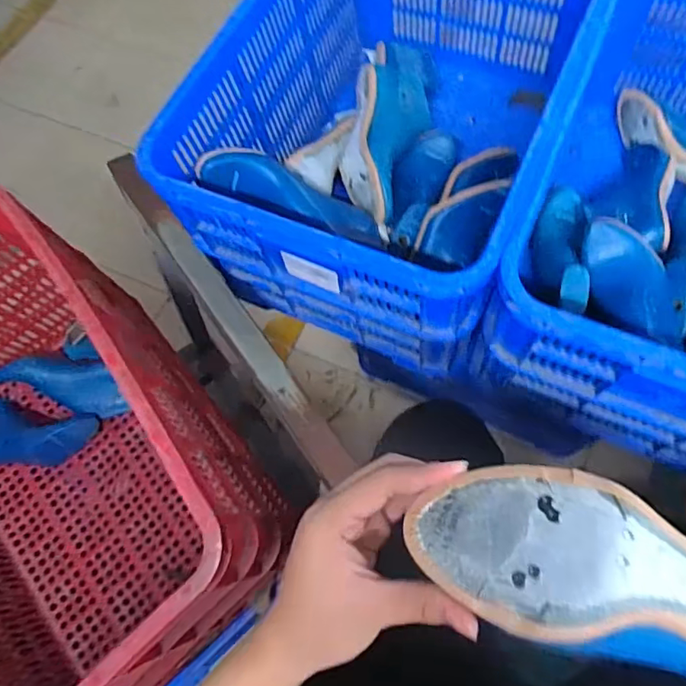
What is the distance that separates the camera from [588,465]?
133.4cm

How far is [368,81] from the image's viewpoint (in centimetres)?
81.2

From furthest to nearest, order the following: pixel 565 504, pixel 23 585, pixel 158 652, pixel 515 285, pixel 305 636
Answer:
pixel 23 585 → pixel 158 652 → pixel 515 285 → pixel 305 636 → pixel 565 504

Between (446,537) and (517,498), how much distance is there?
4.6cm

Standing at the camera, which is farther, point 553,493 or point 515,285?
point 515,285

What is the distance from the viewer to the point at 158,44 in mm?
1909

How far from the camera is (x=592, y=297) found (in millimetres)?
697

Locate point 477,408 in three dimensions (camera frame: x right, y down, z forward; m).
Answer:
(0.344, 0.163, 1.337)

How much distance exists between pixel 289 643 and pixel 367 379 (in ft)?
3.705

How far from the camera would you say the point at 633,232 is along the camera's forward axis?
2.287 feet

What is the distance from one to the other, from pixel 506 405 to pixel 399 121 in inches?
30.40

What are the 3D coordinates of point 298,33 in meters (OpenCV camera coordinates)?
(-0.065, -0.476, 0.807)

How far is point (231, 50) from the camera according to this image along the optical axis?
68.7 centimetres

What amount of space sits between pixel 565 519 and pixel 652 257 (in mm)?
537

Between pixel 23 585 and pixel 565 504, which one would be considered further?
pixel 23 585

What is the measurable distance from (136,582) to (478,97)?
105.6 cm

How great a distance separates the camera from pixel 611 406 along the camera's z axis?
2.088ft

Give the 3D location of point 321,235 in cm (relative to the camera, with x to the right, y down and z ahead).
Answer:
(-2.0, -11.1, 54.5)

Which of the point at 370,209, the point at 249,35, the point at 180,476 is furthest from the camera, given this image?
the point at 370,209

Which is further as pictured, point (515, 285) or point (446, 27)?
point (446, 27)

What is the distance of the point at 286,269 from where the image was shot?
683 mm

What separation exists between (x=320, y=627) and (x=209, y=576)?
228mm

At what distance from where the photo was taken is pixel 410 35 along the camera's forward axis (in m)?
0.981
